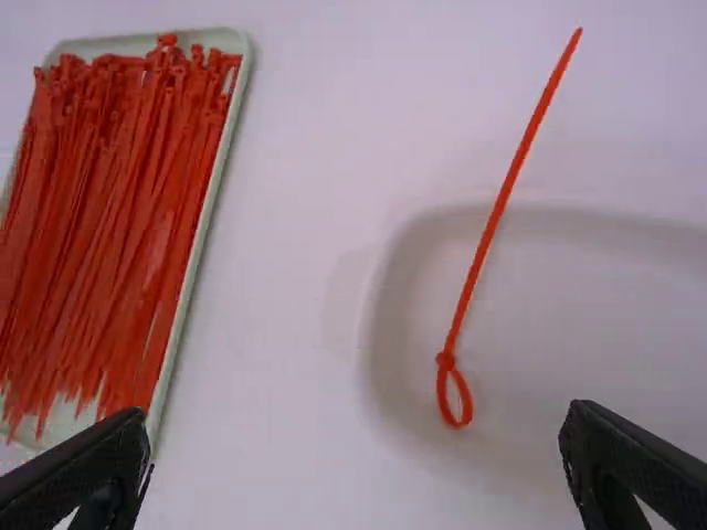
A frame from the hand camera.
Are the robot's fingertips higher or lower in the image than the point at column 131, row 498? higher
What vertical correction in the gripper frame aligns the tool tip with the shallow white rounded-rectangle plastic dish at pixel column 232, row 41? up by 8.8 centimetres
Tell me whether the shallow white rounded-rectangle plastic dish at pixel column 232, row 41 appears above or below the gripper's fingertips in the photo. above
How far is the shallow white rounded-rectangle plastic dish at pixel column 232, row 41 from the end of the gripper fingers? 36.2 centimetres
